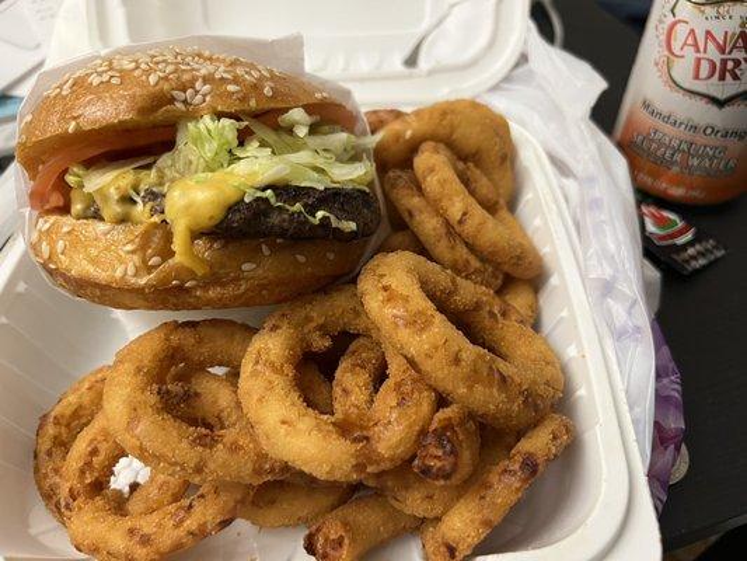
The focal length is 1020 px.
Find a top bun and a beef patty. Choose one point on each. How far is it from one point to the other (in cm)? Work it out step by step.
Top bun: pixel (159, 97), depth ~ 31.6 cm
Beef patty: pixel (288, 219), depth ~ 30.5 cm
Offset across the image ~ 5.6 cm
Depth offset = 31.6 - 30.5 = 1.1 cm
Straight-line distance = sqrt(offset across the image**2 + depth offset**2) = sqrt(5.6**2 + 1.1**2) = 5.7 cm
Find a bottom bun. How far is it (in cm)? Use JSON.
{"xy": [174, 282], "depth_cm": 31.6}
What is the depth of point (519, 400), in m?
0.31
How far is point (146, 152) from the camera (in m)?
0.33
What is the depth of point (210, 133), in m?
0.31
